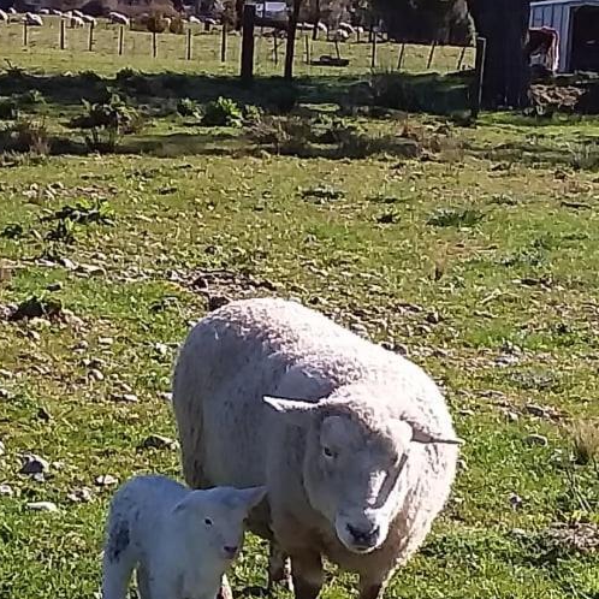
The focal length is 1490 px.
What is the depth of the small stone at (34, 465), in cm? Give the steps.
Edge pixels: (20, 467), (49, 467)
Physical size ≈ 16.8 cm
Size in pixels = 49 - 20 = 29 px
Depth = focal length * physical size / size in pixels = 1490 * 16.8 / 29 = 863.2 cm
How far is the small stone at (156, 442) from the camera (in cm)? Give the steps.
Edge pixels: (139, 444), (176, 446)
Physical size ≈ 23.1 cm
Size in pixels = sqrt((176 - 139)^2 + (446 - 444)^2) = 37 px
Depth = focal length * physical size / size in pixels = 1490 * 23.1 / 37 = 930.2 cm
